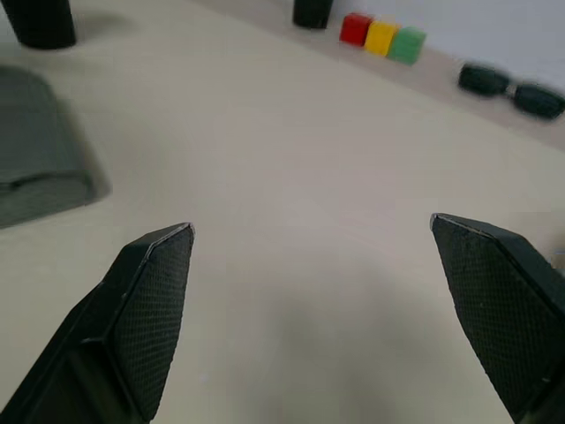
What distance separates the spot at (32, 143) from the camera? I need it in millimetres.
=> 247
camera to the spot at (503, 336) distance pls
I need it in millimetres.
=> 70
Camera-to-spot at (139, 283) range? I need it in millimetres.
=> 66
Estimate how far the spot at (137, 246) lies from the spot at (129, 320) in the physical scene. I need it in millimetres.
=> 18
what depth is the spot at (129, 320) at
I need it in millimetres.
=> 62
